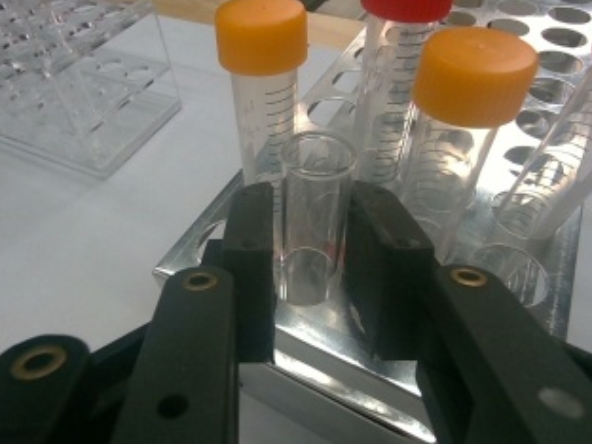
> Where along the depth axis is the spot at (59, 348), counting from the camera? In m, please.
~0.056 m
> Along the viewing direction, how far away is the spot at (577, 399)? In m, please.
~0.047 m
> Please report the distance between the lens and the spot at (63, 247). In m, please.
~0.211 m
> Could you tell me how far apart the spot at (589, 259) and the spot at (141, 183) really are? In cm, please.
~23.9 cm
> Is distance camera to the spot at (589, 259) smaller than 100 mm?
no
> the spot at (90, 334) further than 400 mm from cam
no
